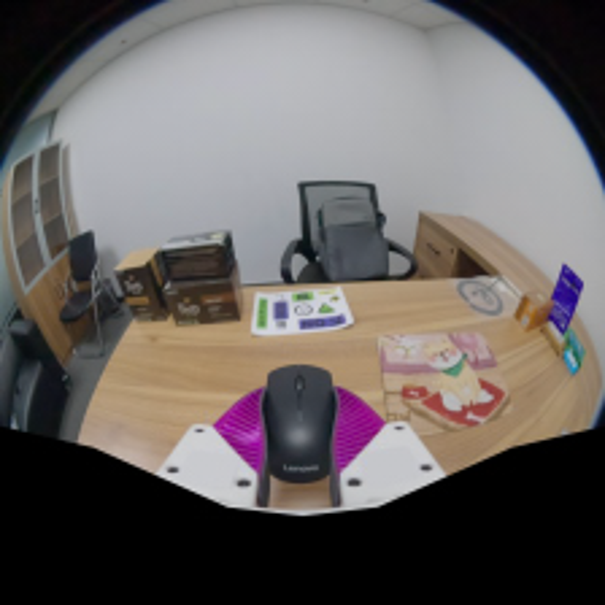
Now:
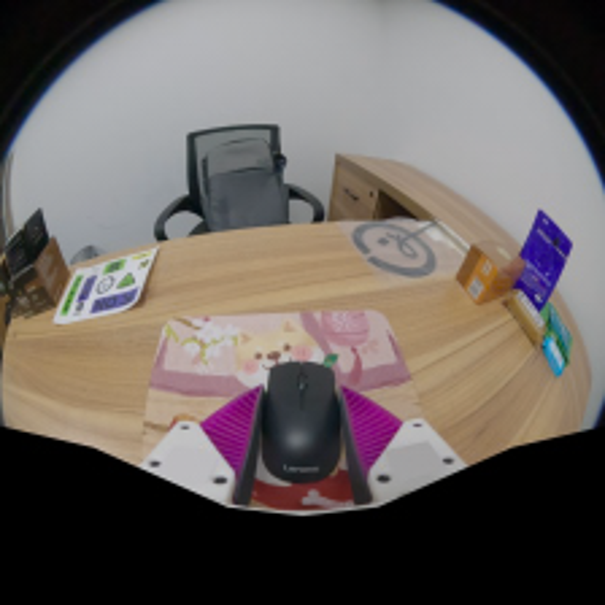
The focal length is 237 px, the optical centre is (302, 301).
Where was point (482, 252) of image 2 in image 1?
[528, 298]
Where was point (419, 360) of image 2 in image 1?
[500, 358]
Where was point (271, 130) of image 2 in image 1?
[369, 188]
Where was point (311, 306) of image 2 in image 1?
[450, 331]
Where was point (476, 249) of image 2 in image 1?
[525, 296]
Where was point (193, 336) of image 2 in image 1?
[398, 345]
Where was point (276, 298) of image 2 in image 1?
[432, 326]
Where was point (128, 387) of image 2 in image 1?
[365, 373]
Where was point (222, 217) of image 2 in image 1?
[337, 264]
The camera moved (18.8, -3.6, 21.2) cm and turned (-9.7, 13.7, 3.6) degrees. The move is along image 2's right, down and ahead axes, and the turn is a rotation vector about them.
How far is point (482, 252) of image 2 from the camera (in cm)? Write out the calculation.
Match in image 1: (528, 298)
Lens distortion: too large to triangulate
Depth ≈ 27.6 cm
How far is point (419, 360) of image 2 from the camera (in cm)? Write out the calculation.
Match in image 1: (500, 358)
Lens distortion: too large to triangulate
Depth ≈ 22.9 cm
